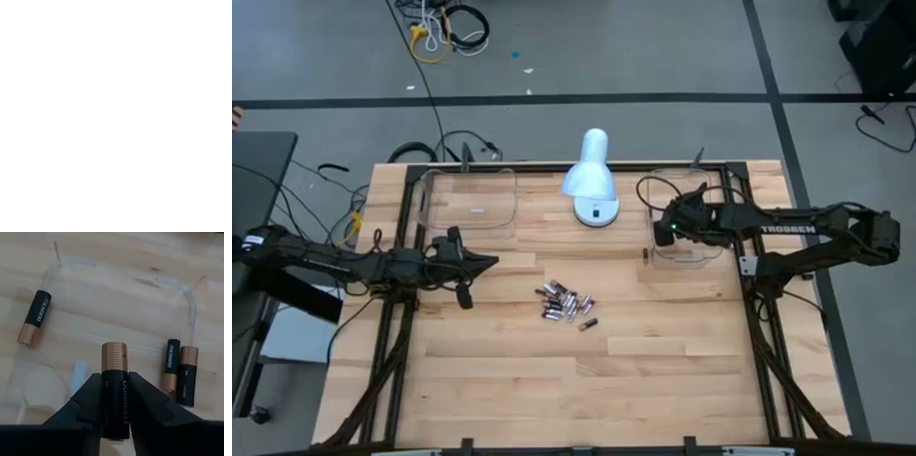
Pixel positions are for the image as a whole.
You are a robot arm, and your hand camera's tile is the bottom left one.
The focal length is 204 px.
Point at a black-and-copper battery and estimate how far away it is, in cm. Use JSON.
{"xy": [114, 356], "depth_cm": 10.2}
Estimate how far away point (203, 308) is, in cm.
19.0
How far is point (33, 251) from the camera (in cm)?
20.0
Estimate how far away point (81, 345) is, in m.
0.18
